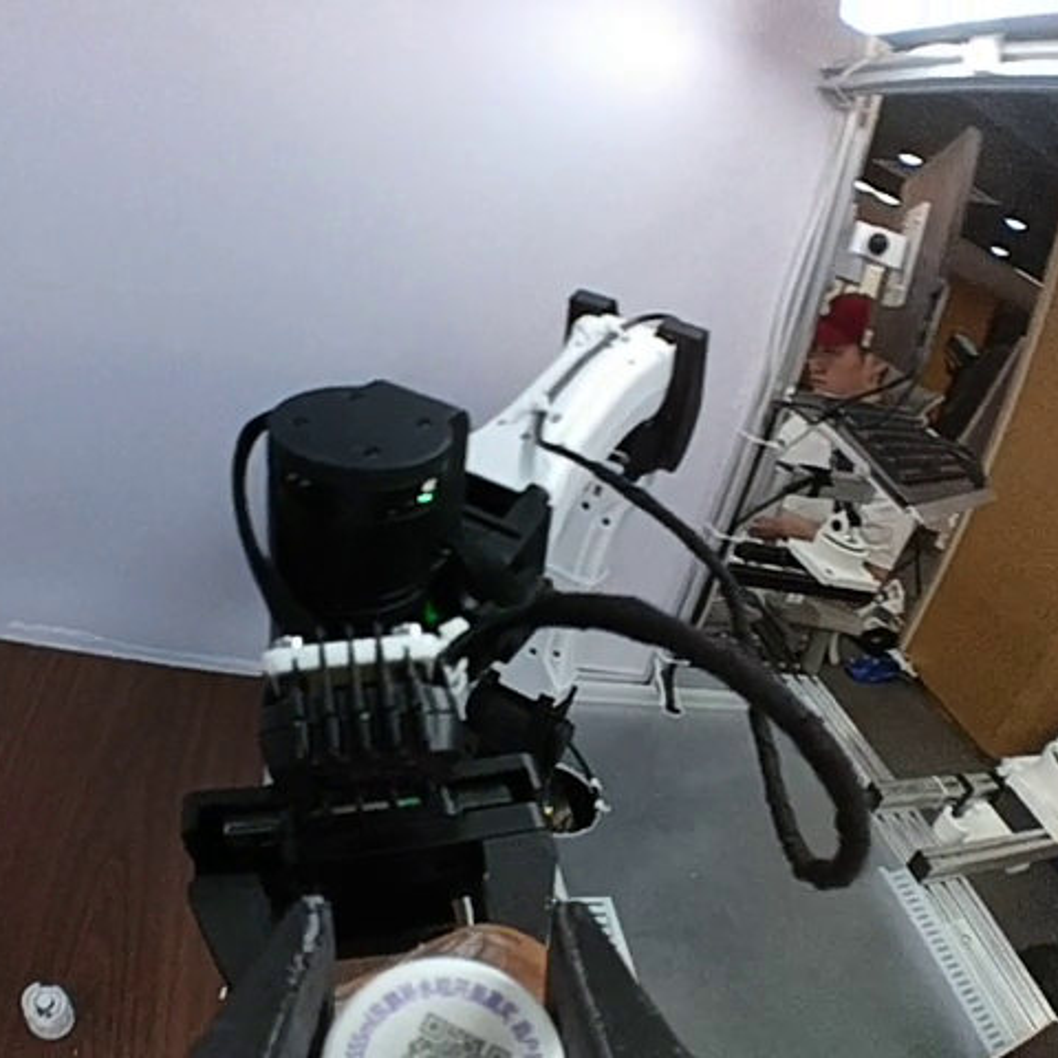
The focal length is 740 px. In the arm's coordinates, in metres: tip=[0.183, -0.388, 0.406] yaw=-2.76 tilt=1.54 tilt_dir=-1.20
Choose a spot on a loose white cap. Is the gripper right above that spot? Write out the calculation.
Loose white cap: at (45, 1008)
Spot straight below the gripper: below the image
Error right in the image ≈ -0.180 m
Error up in the image ≈ 0.138 m
Image right, in the arm's axes = (cos(yaw), sin(yaw)) = (cos(-2.76), sin(-2.76)) = (-0.928, -0.372)
Image up, in the arm's axes = (-sin(yaw), cos(yaw)) = (0.372, -0.928)
Move = error right × image right + error up × image up = -0.180 × (-0.928, -0.372) + 0.138 × (0.372, -0.928) = (0.218, -0.061) m
Goal = tip + move = (0.183, -0.388) + (0.218, -0.061) = (0.401, -0.449) m
Length of the move = √(0.218² + (-0.061)²) = 0.226 m
Lined up (within 0.02 m)? 0.226 ≥ 0.02, so no
